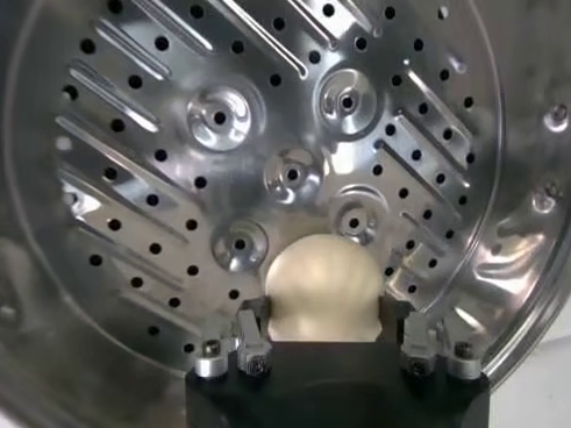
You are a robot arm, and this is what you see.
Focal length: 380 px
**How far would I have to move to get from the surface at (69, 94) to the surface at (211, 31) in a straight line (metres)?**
0.076

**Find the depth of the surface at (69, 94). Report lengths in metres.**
0.190

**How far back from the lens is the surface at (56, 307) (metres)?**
0.203

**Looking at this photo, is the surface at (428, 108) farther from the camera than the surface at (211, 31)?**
yep

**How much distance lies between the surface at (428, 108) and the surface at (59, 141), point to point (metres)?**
0.203

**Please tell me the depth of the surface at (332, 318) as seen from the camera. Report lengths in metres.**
0.219

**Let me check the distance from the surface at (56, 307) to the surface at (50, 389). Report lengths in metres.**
0.041

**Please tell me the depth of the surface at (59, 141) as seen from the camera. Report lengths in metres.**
0.194

